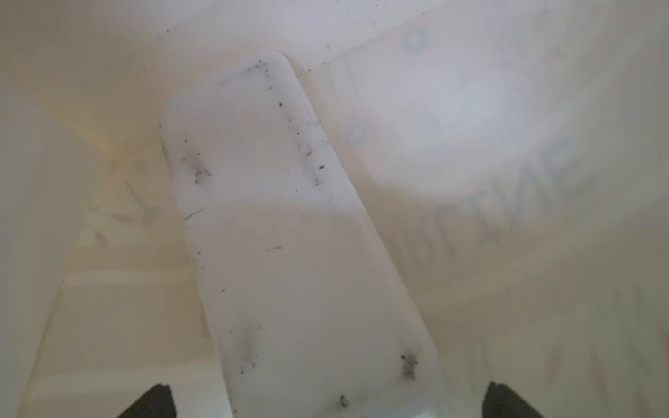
[request] Find the depth of point (x=486, y=410). Give it in mm. Reply in plain English.
[reply] The range from the camera to point (x=486, y=410) is 93 millimeters.
[request] Tell me how far into the scene point (x=321, y=145) sits, measured from the camera. Give it in mm. Reply in plain English.
[reply] In camera coordinates, point (x=321, y=145) has a depth of 148 millimeters.
[request] What's the length of the vector from point (x=486, y=410) to point (x=275, y=172)? Give it in mm. Reply in plain English.
[reply] The direct distance between point (x=486, y=410) and point (x=275, y=172) works out to 115 millimeters.
[request] Could you tell me how far apart point (x=257, y=66) and point (x=215, y=120) really are? Give it in mm. Reply in plain English.
[reply] The estimated distance from point (x=215, y=120) to point (x=257, y=66) is 35 millimeters.
[request] How far into the scene is point (x=275, y=172), counting from the camera? Give it in mm. Reply in plain English.
[reply] The image puts point (x=275, y=172) at a depth of 147 millimeters.
[request] Point (x=257, y=66) vs point (x=298, y=187): is the first one nearer the camera?
[reply] no
[request] Please report the distance between the lens and point (x=284, y=195). Give it in mm. Reply in plain English.
[reply] From the viewpoint of this photo, point (x=284, y=195) is 142 millimeters away.
